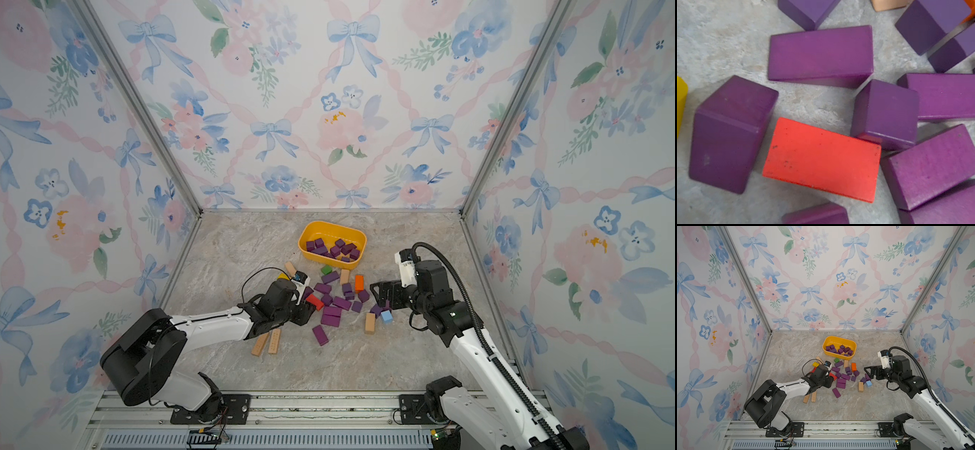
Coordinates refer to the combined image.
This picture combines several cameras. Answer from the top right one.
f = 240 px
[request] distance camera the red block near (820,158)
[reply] The depth is 0.127 m.
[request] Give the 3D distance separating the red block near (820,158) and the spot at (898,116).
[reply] Around 0.046 m, point to point.
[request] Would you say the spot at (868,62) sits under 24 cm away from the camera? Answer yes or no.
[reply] yes
